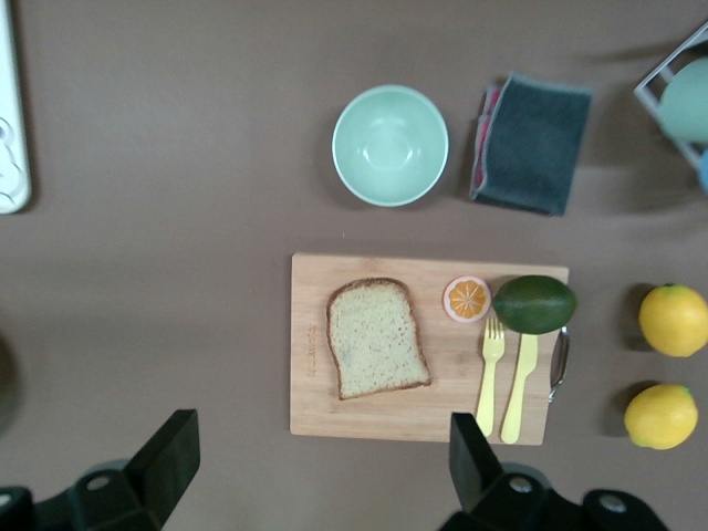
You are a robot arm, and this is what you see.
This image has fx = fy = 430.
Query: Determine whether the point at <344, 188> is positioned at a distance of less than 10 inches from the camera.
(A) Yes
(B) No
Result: B
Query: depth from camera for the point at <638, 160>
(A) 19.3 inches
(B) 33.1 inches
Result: A
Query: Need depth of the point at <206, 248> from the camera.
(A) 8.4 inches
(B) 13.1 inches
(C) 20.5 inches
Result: C
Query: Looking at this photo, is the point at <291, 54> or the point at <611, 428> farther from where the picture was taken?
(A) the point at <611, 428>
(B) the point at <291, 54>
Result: A
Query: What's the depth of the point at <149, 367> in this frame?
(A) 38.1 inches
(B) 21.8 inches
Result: B
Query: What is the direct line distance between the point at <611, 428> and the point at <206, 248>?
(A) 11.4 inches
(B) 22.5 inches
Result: B
